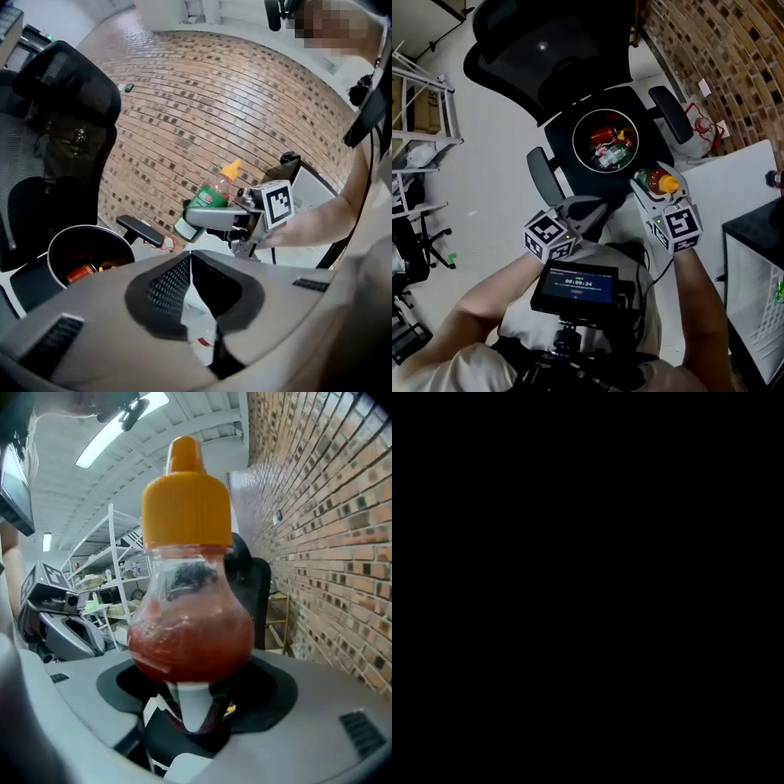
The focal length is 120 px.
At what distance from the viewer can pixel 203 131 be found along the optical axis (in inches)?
28.43

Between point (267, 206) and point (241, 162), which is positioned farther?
point (241, 162)

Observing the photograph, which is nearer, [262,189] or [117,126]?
[262,189]

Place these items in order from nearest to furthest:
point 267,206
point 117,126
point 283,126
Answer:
1. point 267,206
2. point 283,126
3. point 117,126

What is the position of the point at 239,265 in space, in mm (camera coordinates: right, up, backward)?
(32, -50, -74)

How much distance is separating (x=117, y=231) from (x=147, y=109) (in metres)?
1.131

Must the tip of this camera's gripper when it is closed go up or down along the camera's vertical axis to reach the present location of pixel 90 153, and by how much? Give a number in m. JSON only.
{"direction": "up", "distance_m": 0.208}

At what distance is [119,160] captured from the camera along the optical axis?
85.0cm

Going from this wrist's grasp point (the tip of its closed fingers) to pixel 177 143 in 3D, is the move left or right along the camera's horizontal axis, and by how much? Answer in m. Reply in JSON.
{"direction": "left", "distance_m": 0.123}

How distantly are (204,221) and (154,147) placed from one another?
0.804 m

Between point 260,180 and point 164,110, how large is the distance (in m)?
0.865

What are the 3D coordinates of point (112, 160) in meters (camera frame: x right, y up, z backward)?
(-0.752, 0.315, -0.861)

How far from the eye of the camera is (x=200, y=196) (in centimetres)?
19.8

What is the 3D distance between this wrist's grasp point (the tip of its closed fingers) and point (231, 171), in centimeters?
15.0

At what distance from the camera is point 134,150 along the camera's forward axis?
2.680 feet

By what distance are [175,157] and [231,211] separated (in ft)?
2.290

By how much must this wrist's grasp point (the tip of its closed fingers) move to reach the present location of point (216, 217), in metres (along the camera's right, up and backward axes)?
(0.031, 0.017, -0.062)

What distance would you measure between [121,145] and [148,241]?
34.01 inches

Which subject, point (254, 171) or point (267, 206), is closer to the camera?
point (267, 206)

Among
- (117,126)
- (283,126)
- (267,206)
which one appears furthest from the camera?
(117,126)

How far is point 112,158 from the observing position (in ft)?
2.816

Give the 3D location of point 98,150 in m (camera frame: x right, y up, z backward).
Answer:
(-0.377, 0.177, -0.341)

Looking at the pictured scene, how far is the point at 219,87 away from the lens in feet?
2.160

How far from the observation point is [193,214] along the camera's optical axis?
0.174 metres

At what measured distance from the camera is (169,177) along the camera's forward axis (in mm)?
800

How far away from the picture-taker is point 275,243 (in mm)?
196

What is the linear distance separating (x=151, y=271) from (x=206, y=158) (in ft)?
2.460
